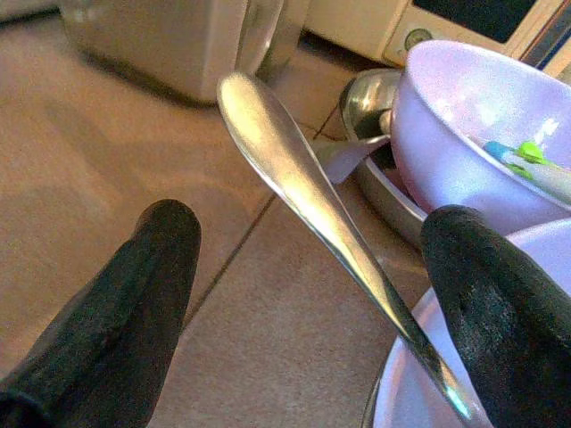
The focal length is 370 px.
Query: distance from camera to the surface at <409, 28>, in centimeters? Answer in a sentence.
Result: The distance between the lens and the surface at <409, 28> is 25.6cm.
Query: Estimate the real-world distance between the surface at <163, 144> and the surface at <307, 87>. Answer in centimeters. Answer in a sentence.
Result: The vector from the surface at <163, 144> to the surface at <307, 87> has a length of 11.4cm.
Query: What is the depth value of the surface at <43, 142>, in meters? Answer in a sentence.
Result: The distance from the camera to the surface at <43, 142> is 0.161m.
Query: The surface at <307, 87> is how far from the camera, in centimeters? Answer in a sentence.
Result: From where the picture was taken, the surface at <307, 87> is about 24.9cm away.
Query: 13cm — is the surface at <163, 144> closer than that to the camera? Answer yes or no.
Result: No.
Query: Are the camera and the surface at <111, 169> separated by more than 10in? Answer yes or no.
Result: No.
